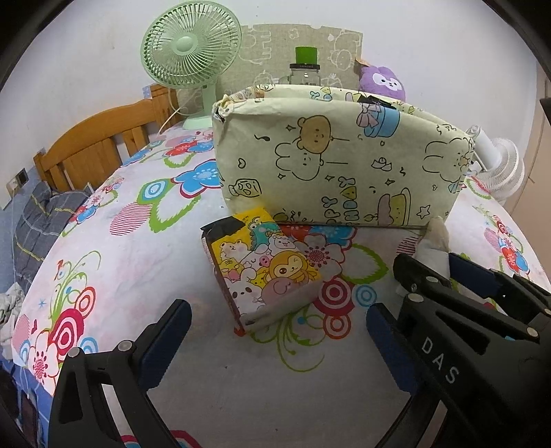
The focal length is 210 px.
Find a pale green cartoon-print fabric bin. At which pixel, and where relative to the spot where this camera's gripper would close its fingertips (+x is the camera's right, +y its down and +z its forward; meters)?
(341, 165), offset (0.040, -0.082, -0.007)

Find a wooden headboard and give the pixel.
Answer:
(93,152)

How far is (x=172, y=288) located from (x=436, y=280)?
160 mm

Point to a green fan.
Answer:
[191,59]

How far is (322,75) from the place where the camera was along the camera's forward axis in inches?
18.42

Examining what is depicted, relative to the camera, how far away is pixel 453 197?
0.423ft

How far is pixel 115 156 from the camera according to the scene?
0.588 metres

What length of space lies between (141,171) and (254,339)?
31.0 centimetres

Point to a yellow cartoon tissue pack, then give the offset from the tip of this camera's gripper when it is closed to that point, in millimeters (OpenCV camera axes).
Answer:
[265,269], offset (-6, -19, -17)

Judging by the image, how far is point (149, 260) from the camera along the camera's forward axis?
0.150 metres

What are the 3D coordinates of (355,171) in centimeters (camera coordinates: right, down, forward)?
(5.0, -4.5, 12.5)

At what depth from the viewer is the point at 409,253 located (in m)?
0.149

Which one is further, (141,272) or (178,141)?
(178,141)

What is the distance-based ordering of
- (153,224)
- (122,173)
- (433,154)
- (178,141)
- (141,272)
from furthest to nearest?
(178,141) → (122,173) → (153,224) → (141,272) → (433,154)

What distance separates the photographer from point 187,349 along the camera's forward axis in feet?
0.339

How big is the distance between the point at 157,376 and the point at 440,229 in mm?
211

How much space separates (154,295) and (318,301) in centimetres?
11.2

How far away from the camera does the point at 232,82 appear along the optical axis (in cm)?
48.5

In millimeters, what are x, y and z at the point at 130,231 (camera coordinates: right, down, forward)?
(-148, -10, 177)

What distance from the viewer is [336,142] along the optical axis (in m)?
0.110

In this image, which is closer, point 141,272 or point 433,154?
point 433,154
